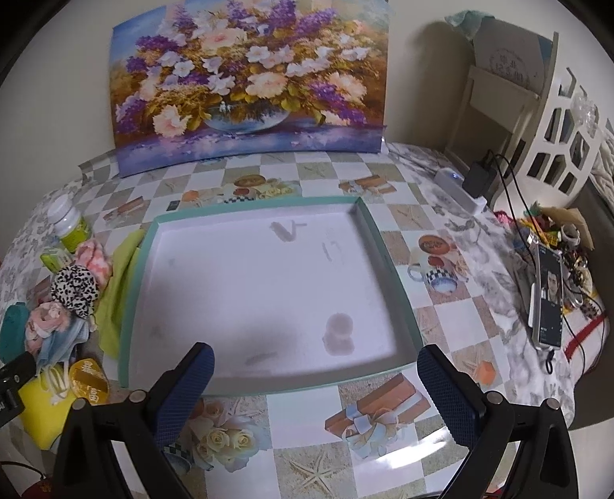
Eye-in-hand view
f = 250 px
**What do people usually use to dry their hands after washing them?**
A towel.

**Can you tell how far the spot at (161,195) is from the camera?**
About 14.6 in from the camera.

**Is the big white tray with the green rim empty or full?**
It's empty.

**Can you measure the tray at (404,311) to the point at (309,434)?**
Just about 5.9 in.

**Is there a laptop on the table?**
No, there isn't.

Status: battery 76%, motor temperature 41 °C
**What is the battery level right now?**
76%

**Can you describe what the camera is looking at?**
A table with a patchwork-patterned cover holds a large white tray with a green rim. Cloths, scrunchies and a white-capped container are gathered on the left, while a phone and some cables are on the right. A colourful picture of flowers stands against the wall at the back, and black gripper parts show at the bottom.

